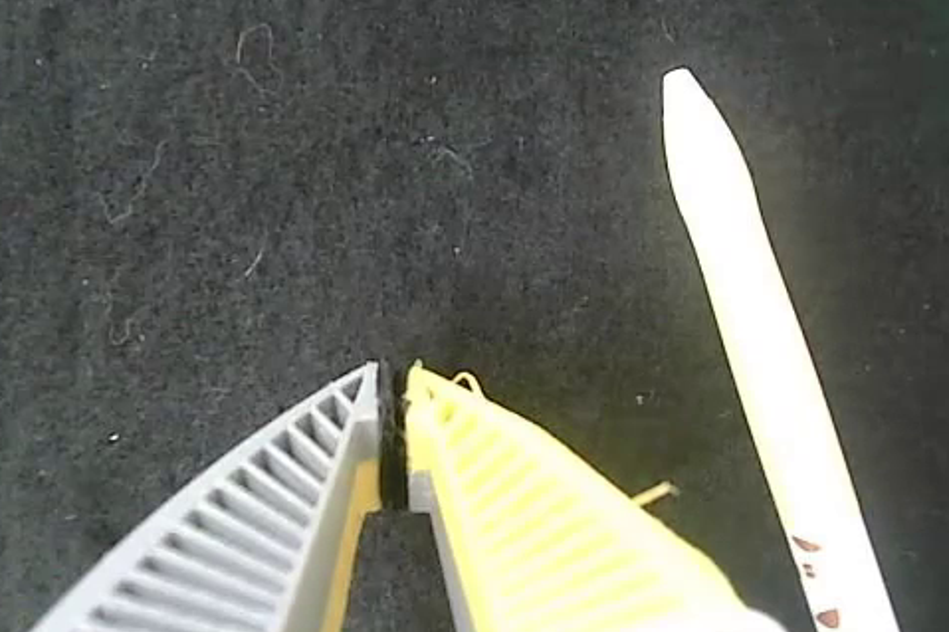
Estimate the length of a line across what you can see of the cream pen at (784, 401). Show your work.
Real size ≈ 1.3 cm
Edge pixels: (746, 414), (821, 389)
Apparent size = √((821 − 746)² + (414 − 389)²) = 79 px
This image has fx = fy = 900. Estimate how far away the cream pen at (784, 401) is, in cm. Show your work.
Distance = focal length × real size ÷ apparent size = 900 × 1.3 ÷ 79 = 14.8 cm
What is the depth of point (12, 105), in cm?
18.2
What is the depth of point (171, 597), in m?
0.084
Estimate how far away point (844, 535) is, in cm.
14.6
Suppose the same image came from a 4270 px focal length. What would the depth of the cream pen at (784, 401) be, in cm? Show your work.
Distance = focal length × real size ÷ apparent size = 4270 × 1.3 ÷ 79 = 70.3 cm
